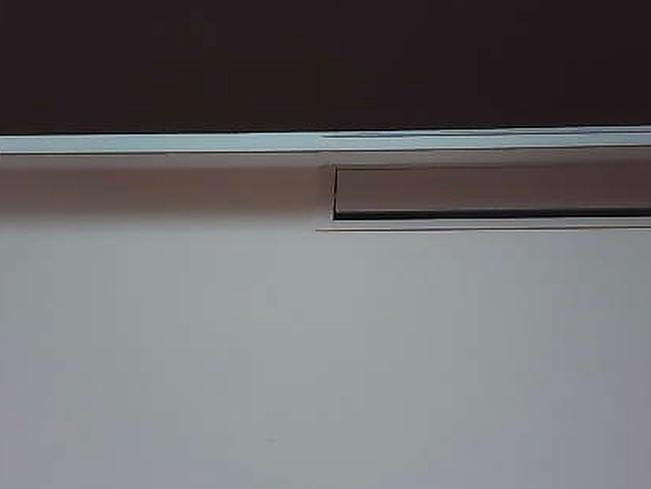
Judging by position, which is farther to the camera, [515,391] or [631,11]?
[631,11]

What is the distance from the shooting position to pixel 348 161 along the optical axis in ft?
1.981

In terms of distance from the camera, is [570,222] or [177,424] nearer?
[177,424]

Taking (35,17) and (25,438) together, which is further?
(35,17)

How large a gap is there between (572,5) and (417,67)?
124mm

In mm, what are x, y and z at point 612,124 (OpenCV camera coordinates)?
(239, -100, 589)

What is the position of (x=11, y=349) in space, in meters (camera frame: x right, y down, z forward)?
(-0.168, 0.056, 0.385)

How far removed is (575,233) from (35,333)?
13.65 inches

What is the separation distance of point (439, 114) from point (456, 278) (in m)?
0.201

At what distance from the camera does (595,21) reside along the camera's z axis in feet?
1.789

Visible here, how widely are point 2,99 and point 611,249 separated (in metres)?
0.488

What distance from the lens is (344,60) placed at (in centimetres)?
56.8

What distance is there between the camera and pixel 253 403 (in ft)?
1.116

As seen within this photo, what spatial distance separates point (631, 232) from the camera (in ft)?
1.575

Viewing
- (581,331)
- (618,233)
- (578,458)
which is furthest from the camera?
(618,233)

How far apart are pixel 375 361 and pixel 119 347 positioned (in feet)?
0.452

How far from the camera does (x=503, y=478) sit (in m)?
0.295

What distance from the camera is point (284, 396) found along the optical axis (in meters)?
0.345

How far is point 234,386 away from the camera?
13.87 inches

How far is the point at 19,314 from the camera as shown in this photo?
41.4 cm

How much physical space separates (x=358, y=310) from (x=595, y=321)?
0.432 ft

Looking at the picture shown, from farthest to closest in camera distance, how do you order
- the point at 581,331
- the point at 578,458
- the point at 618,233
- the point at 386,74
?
the point at 386,74
the point at 618,233
the point at 581,331
the point at 578,458

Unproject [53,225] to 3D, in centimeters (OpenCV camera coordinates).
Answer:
(-19.5, -1.3, 51.3)
